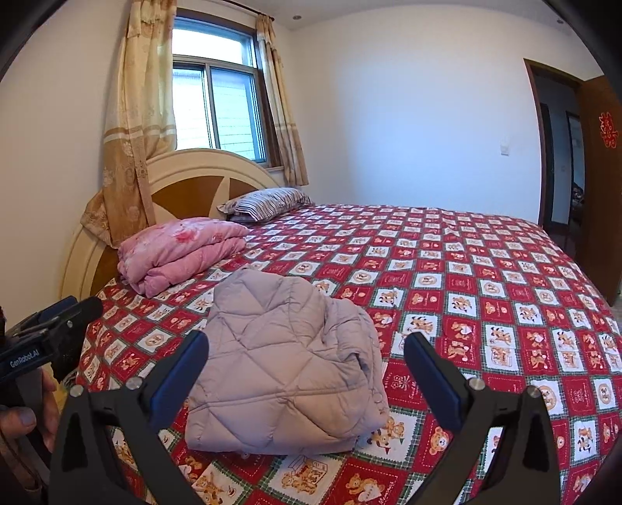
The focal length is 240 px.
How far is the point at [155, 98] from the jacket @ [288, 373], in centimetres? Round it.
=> 148 centimetres.
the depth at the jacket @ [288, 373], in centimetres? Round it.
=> 26 centimetres.
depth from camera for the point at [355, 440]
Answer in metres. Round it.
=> 0.24 metres.
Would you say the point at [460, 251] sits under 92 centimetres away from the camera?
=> Yep.
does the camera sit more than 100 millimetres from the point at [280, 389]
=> Yep.
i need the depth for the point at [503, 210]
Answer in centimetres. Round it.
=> 160 centimetres.
